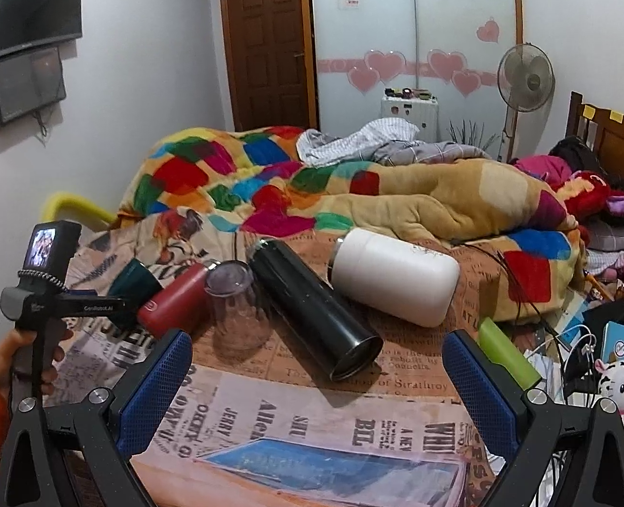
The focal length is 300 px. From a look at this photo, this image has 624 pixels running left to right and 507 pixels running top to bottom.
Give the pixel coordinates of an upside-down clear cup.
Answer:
[234,311]

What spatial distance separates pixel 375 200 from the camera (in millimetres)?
686

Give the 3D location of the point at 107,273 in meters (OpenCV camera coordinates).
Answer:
(-0.505, 0.050, 0.612)

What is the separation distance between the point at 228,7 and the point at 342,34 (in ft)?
4.46

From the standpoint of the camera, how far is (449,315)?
326 millimetres

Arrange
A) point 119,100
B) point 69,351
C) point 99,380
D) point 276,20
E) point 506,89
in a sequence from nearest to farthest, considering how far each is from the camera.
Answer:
point 99,380
point 69,351
point 506,89
point 119,100
point 276,20

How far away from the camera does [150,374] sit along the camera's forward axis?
81 mm

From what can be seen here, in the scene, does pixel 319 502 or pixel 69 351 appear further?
pixel 69 351

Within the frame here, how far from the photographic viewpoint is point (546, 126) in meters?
1.30

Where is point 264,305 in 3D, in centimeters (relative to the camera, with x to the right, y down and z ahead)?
(-5.2, 5.7, 32.2)

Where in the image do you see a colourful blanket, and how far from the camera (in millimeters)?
[323, 185], 804 millimeters

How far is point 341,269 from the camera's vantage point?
32.3 centimetres

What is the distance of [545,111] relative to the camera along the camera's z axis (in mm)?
1284

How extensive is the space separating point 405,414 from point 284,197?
2.022 feet

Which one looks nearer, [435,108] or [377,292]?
[377,292]

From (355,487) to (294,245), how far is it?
45.0 centimetres

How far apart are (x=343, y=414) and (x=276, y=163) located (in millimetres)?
825

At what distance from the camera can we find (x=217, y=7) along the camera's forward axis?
6.650ft

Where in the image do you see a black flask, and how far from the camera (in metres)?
(314, 307), 0.287 metres

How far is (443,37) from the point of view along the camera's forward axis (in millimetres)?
1489
